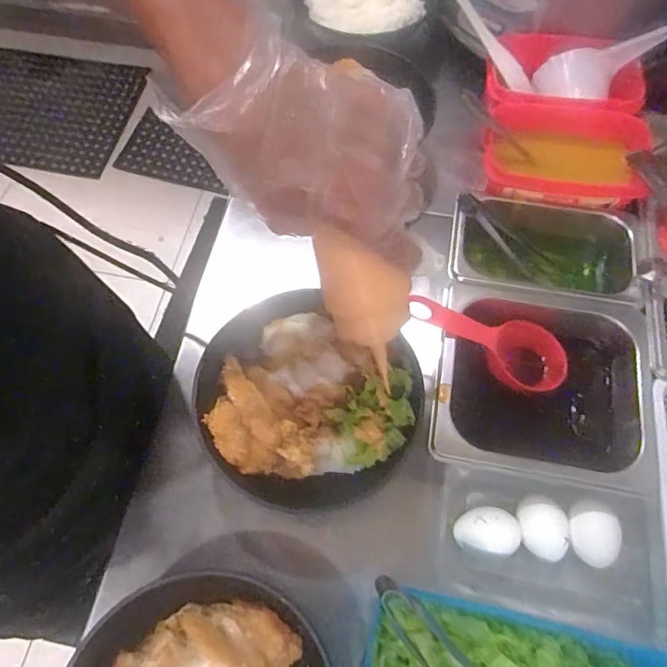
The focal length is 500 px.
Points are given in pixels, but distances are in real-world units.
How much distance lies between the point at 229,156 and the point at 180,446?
0.30 metres

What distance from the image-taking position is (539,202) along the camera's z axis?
1.626 feet

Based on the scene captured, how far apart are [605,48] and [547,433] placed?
0.41 m

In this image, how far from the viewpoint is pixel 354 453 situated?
39.8 cm

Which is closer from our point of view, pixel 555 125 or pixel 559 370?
pixel 559 370

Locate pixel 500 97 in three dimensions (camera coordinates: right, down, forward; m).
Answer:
(0.173, -0.245, 0.517)

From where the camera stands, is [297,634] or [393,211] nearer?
[393,211]

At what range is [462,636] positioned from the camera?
0.34 m

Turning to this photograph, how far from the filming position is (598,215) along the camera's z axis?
48.8 cm

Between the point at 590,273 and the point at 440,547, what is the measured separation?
0.30 metres

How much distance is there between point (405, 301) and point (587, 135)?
326 mm

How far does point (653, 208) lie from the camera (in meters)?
0.48

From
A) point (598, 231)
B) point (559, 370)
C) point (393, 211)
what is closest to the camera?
point (393, 211)

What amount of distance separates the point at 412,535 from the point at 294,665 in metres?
0.16

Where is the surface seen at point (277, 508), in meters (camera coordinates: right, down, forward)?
(-0.051, 0.159, 0.452)

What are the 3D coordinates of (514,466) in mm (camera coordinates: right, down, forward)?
(140, 103, 386)

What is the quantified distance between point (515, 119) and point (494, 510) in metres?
0.39

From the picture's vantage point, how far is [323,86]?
0.857ft

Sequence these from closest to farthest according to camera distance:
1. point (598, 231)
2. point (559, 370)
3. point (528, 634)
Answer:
point (528, 634)
point (559, 370)
point (598, 231)

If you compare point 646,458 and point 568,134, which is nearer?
point 646,458

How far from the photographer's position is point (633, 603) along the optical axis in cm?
38.8

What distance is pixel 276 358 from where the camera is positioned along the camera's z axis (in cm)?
42.5

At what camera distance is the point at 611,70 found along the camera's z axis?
0.54m
